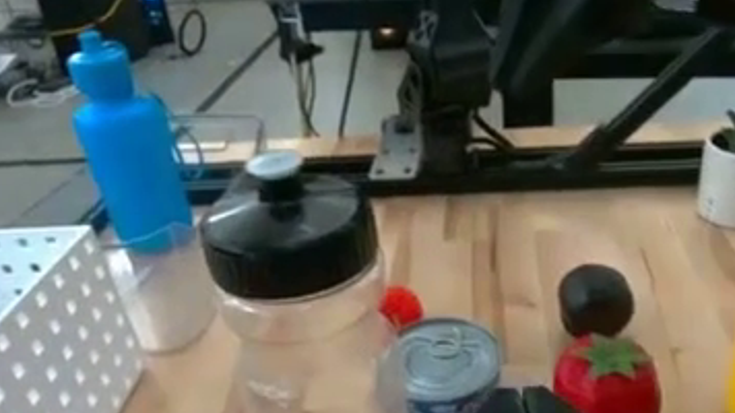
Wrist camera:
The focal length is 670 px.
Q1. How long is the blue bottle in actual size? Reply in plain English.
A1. Estimated 7.9 inches.

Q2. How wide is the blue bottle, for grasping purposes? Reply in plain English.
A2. About 2.9 inches, judging by the image.

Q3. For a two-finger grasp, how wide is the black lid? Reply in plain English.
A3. About 2.4 inches across.

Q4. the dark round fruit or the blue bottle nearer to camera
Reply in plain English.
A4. The dark round fruit sits closer.

